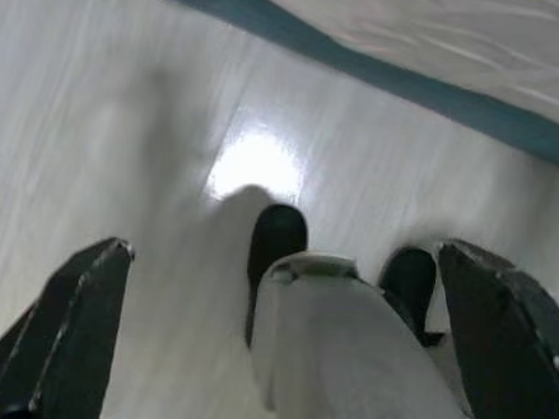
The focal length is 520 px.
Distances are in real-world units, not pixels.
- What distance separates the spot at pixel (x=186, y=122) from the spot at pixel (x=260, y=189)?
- ~0.123 m
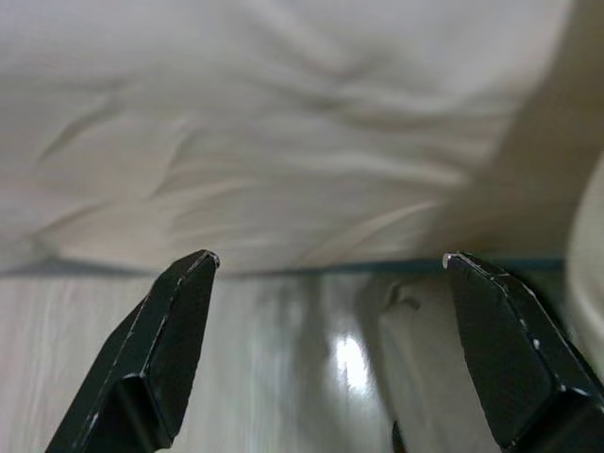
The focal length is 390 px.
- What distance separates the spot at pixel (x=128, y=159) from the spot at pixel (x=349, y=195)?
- ~0.110 m
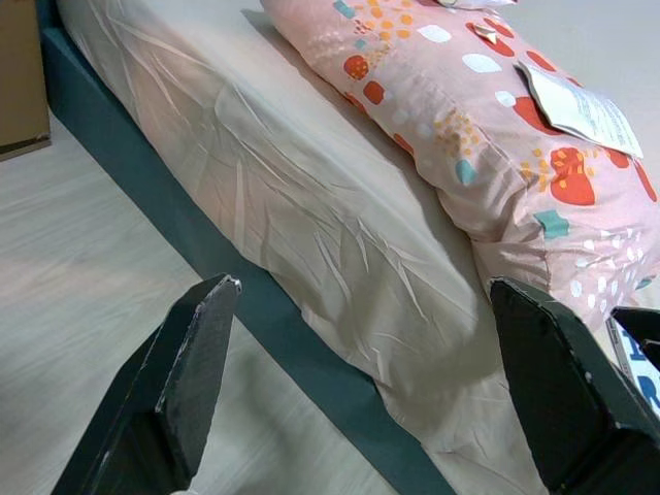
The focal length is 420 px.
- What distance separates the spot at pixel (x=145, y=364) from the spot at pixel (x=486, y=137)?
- ~0.454 m
